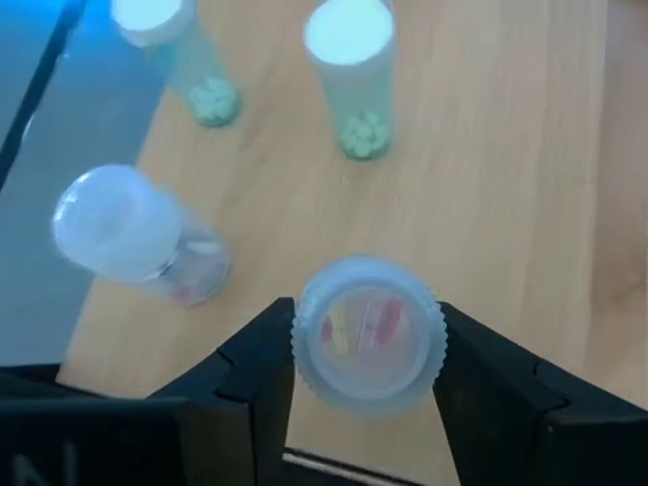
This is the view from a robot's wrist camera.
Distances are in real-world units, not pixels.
Say how far point (323, 37) is from point (362, 24). Reply in plain English.
Best guess: 0.012 meters.

Checking: how far is point (362, 24) from my camera right now? Reply in plain English.
Close to 0.130 meters.

How far away does point (96, 162) sit from the point where this was shot? Reply in plain English.
The camera is 1.431 meters from point (96, 162).

Give the 3D distance separating point (601, 362) and point (96, 162). Reply in plain English.
roughly 1.518 meters

How far away does point (213, 132) sit from the point where this was shot? Reply in plain English.
I'd say 0.201 meters.

